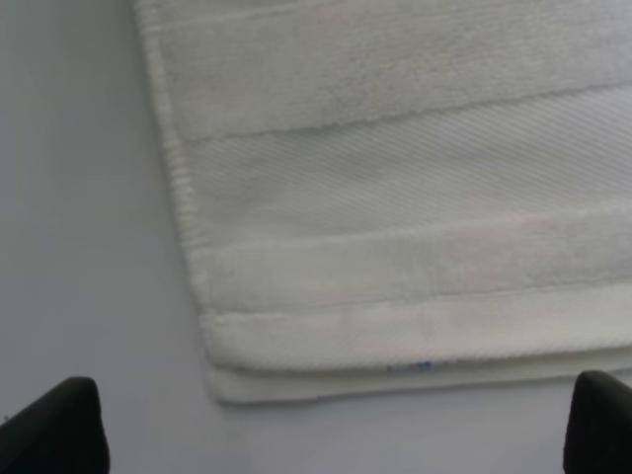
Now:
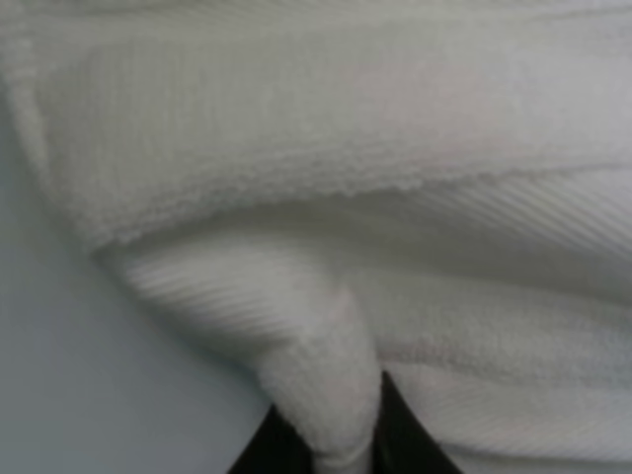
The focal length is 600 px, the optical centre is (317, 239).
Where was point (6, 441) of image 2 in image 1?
[108, 293]
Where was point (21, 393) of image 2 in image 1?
[119, 255]
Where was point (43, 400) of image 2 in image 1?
[133, 260]
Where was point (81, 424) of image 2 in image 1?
[157, 278]
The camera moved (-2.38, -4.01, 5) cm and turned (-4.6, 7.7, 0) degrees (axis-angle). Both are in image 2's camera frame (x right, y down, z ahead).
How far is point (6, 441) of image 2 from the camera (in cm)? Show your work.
In image 1: (108, 293)
Lens distortion: small
With the camera's turn undone = (108, 293) rotated by (4.6, -7.7, 0) degrees = (14, 246)
Parallax in y = 246 - 441 = -195 px
Pixels from centre = 246 - 239 = 7 px
Depth = (focal length * move down - pixels from centre * move ahead) / parallax = (600 * (-4.01) - 7 * 5) / (-195) = (-2406 - 35) / (-195) = -2441 / (-195) = 12.5 cm
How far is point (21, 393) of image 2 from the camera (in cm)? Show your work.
In image 1: (119, 255)
Lens distortion: small
With the camera's turn undone = (119, 255) rotated by (4.6, -7.7, 0) degrees = (25, 206)
Parallax in y = 206 - 393 = -187 px
Pixels from centre = 206 - 239 = -33 px
Depth = (focal length * move down - pixels from centre * move ahead) / parallax = (600 * (-4.01) - (-33) * 5) / (-187) = (-2406 - (-165)) / (-187) = -2241 / (-187) = 12.0 cm
